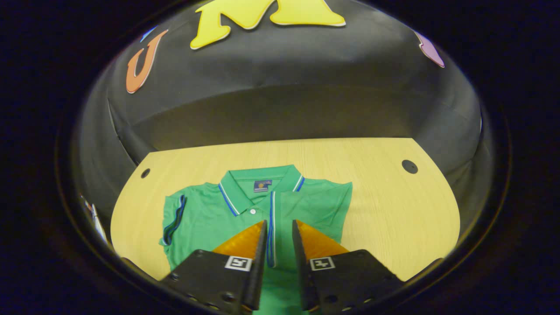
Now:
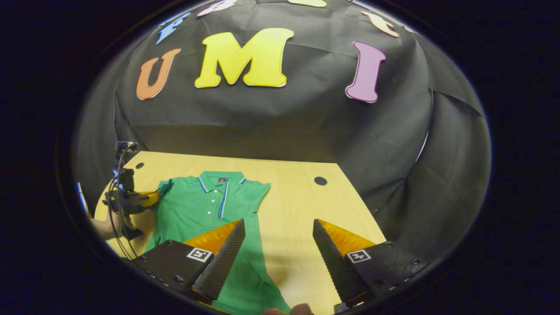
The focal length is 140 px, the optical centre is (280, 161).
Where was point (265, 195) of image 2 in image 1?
[348, 207]
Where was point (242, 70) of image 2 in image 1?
[265, 9]
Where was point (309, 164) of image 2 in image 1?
[386, 141]
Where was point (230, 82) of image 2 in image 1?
[248, 27]
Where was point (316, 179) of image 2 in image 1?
[404, 164]
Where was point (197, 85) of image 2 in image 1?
[194, 46]
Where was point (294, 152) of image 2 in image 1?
[368, 124]
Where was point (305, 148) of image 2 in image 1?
[383, 118]
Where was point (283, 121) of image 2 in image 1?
[354, 73]
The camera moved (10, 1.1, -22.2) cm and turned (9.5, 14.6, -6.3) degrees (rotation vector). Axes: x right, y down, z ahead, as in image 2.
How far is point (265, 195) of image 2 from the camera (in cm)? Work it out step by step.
In image 1: (348, 207)
Lens distortion: too large to triangulate
Depth: about 43.3 cm
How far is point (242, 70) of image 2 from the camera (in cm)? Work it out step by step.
In image 1: (265, 9)
Lens distortion: too large to triangulate
Depth: about 36.5 cm
